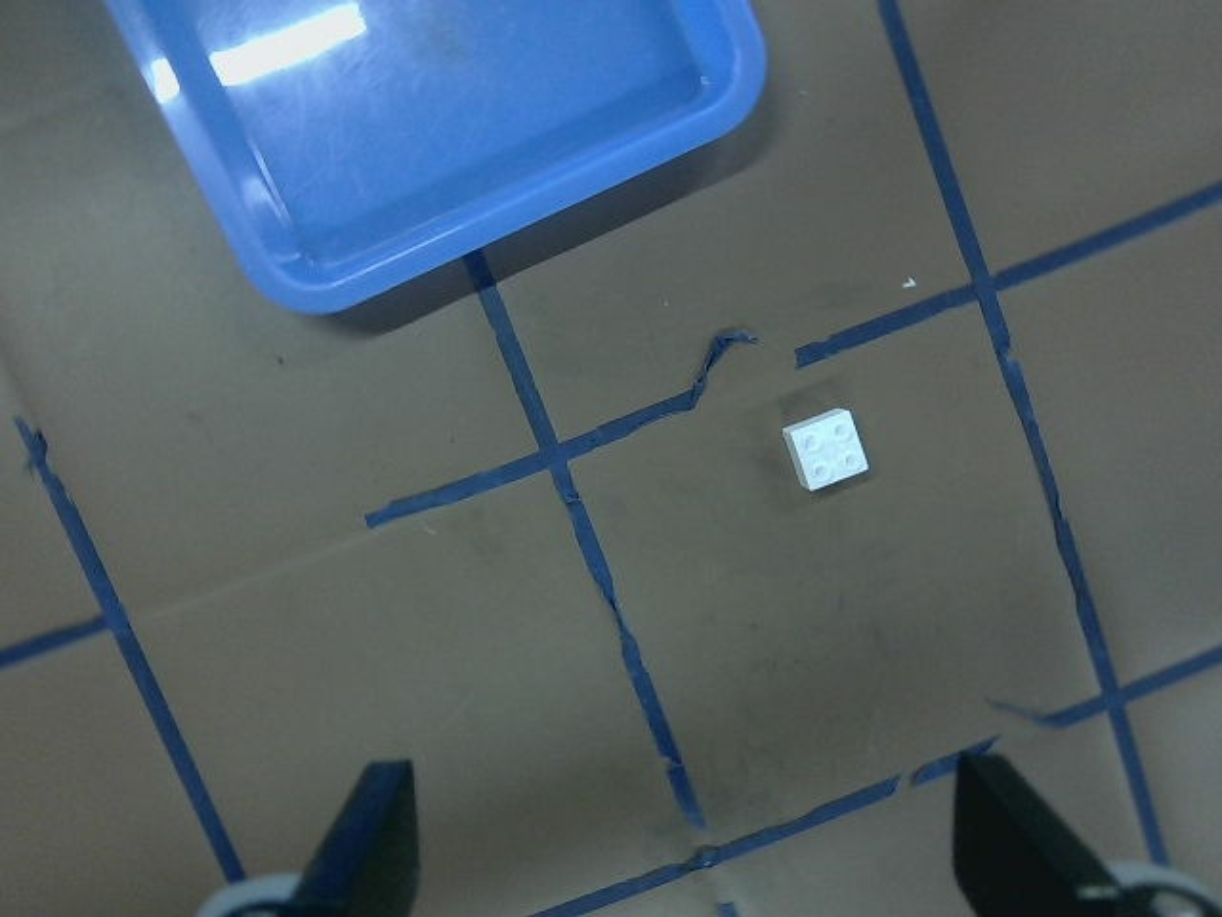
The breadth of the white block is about 3.5 cm.
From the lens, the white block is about 44.4 cm away.
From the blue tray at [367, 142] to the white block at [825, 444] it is 27.0 cm.
